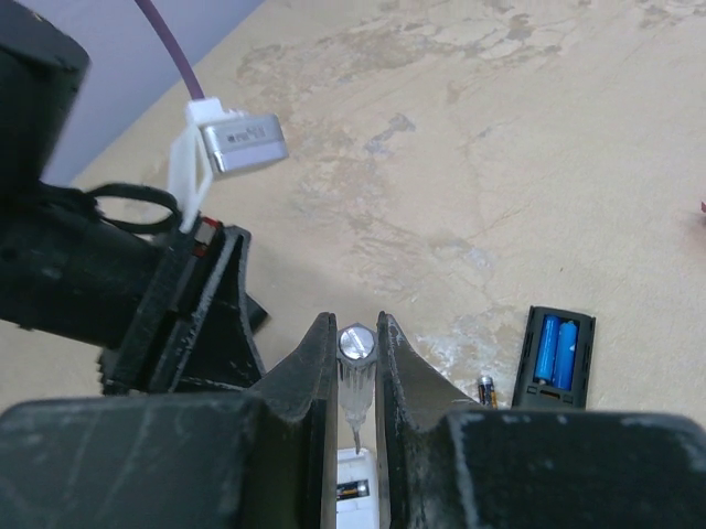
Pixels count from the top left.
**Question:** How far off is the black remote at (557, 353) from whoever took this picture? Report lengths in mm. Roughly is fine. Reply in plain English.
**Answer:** The distance from the camera to the black remote at (557, 353) is 266 mm.

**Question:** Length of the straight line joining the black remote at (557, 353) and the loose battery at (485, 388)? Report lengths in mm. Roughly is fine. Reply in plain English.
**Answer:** The distance separating the black remote at (557, 353) and the loose battery at (485, 388) is roughly 49 mm.

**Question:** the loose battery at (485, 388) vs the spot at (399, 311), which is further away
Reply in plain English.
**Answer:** Depth comparison of the loose battery at (485, 388) and the spot at (399, 311): the farther is the spot at (399, 311).

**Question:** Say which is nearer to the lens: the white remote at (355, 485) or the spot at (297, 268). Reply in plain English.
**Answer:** From the camera's viewpoint, the closer of the white remote at (355, 485) and the spot at (297, 268) is the white remote at (355, 485).

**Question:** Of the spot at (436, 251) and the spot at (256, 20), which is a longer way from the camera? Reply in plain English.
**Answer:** Given the spot at (436, 251) and the spot at (256, 20), the farther one from the lens is the spot at (256, 20).

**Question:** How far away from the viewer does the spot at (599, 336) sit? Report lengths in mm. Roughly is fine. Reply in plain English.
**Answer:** Relative to the camera, the spot at (599, 336) sits at a depth of 274 mm.

